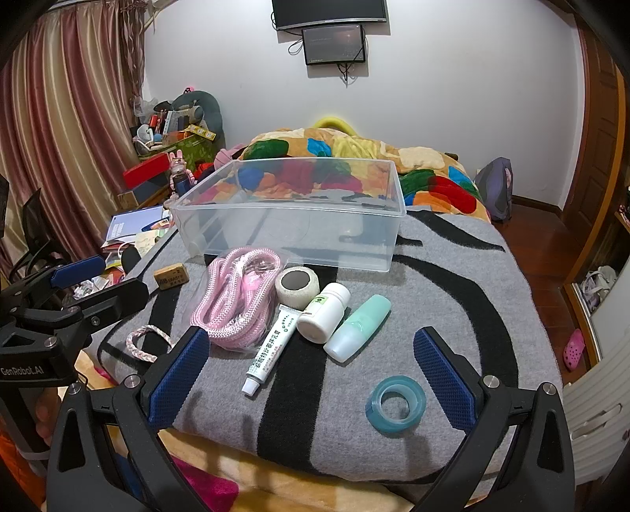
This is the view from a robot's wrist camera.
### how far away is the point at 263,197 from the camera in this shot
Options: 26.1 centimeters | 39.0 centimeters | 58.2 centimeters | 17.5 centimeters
39.0 centimeters

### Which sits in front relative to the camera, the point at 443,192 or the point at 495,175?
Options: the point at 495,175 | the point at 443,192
the point at 443,192

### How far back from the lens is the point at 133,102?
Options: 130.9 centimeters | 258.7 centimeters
130.9 centimeters

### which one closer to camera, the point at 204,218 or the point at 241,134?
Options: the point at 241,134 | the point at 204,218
the point at 204,218

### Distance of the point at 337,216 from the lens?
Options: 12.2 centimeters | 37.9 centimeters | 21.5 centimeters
21.5 centimeters

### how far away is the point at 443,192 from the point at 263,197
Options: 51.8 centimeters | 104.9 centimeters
51.8 centimeters

